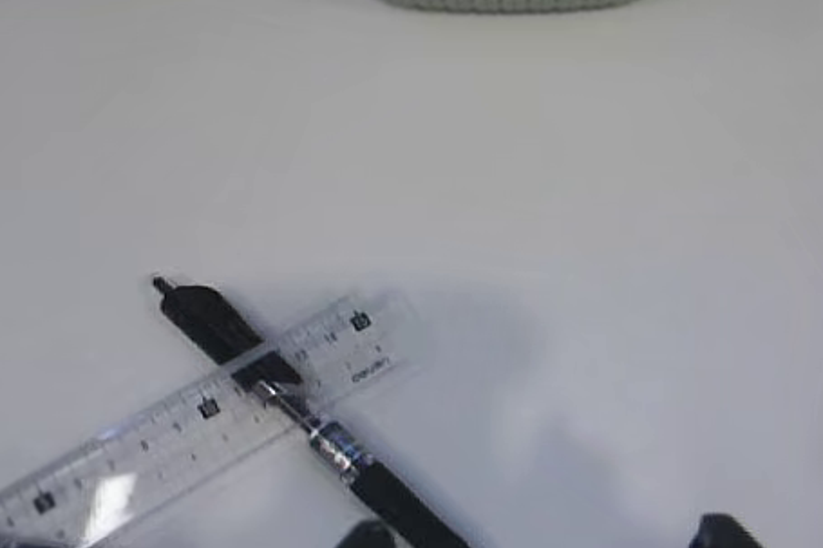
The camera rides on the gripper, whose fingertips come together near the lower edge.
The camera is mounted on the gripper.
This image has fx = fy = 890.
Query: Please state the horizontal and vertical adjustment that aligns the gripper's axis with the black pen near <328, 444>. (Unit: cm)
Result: 5.8 cm to the left and 5.5 cm down
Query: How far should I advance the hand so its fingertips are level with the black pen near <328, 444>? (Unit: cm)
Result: 12.4 cm
